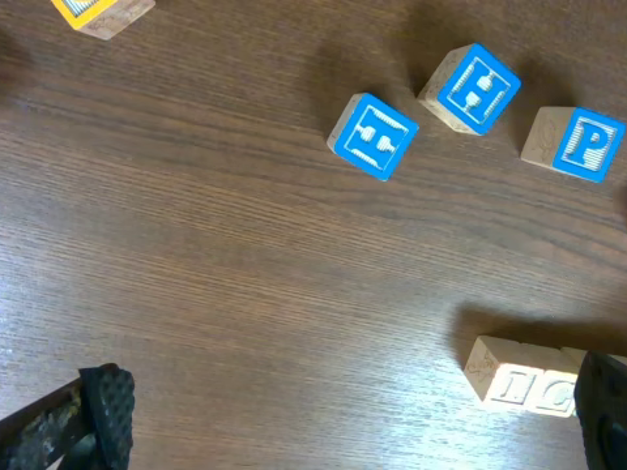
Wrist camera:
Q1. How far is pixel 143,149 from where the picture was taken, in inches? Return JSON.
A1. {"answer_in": 8.6}

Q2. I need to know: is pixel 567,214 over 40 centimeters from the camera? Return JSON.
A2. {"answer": false}

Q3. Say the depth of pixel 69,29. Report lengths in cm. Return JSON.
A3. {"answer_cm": 20.1}

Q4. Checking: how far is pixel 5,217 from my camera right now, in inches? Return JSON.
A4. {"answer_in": 8.9}

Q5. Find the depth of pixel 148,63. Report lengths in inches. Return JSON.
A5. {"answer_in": 8.2}

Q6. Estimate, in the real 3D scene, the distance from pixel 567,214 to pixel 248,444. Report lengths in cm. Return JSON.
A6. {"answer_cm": 24.5}

